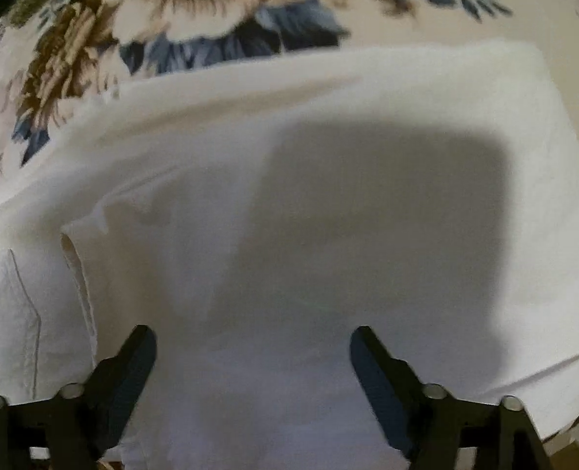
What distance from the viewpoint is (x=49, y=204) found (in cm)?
15.9

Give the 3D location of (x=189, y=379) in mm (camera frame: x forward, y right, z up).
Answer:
(142, -53, -79)

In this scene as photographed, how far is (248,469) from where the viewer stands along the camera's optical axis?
0.435 feet

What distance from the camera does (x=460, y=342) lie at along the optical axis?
0.12 m

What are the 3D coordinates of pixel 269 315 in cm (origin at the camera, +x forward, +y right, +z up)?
(13.8, -0.9, -3.8)

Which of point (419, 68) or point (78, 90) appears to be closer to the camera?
point (419, 68)

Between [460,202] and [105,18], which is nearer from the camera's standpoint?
[460,202]

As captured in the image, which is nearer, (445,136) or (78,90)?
(445,136)

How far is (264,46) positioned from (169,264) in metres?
0.13

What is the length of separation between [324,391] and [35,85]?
1.141ft

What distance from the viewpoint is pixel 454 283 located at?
0.12 m

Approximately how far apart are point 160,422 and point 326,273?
0.13m

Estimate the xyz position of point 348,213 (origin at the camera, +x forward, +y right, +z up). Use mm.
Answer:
(132, 26, 10)

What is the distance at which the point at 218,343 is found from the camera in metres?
0.14

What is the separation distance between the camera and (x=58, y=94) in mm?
173

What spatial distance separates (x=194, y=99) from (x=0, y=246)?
21.6 centimetres

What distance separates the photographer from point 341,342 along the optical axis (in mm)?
132

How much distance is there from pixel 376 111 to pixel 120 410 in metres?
0.16

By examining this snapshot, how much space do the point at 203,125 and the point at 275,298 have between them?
98mm

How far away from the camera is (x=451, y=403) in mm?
66

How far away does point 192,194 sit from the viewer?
145 mm
